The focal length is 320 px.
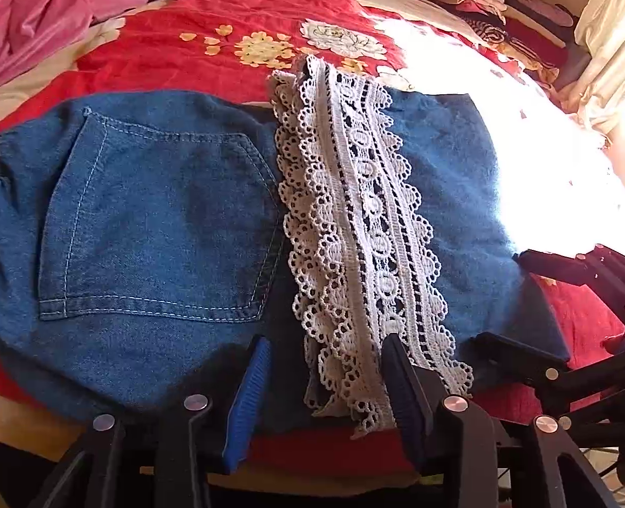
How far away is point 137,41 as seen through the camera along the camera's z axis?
23.7cm

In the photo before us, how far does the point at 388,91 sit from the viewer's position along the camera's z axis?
19.9cm

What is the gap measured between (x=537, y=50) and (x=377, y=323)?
2128 millimetres

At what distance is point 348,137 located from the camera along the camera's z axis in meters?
0.156

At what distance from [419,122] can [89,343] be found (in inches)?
8.99

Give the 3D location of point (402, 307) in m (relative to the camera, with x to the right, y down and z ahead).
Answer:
(0.041, 0.024, 0.140)

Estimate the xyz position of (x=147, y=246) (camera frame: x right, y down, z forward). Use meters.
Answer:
(-0.069, -0.004, 0.120)

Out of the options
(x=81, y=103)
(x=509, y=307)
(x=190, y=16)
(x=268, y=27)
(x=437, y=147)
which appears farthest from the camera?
(x=268, y=27)

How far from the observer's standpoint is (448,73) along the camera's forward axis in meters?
0.369

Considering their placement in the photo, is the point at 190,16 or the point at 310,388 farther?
the point at 190,16

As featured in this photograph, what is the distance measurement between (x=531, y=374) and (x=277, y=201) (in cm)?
15.1

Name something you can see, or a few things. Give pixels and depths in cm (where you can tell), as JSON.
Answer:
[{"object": "red floral bedspread", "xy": [232, 21], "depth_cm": 28.1}, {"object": "white lace band", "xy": [360, 227]}, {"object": "rumpled pink blanket", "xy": [15, 26]}]

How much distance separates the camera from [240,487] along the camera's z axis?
0.385 feet

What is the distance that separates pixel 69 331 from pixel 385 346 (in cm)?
11.6

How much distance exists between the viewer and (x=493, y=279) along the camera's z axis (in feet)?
0.557

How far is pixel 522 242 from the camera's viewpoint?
0.196m

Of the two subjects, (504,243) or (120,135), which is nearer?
(120,135)

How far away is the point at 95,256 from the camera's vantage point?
0.335ft
